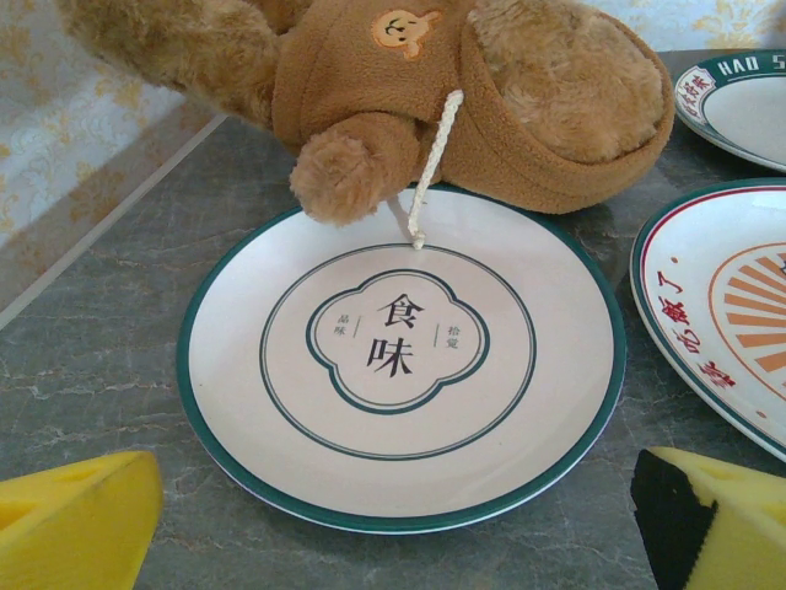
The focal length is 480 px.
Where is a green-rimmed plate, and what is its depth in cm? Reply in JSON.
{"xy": [381, 386], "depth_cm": 19.1}
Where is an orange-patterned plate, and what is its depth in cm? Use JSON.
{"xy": [708, 261], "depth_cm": 22.6}
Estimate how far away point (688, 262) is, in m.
0.224
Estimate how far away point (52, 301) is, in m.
0.246
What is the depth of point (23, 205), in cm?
31.3
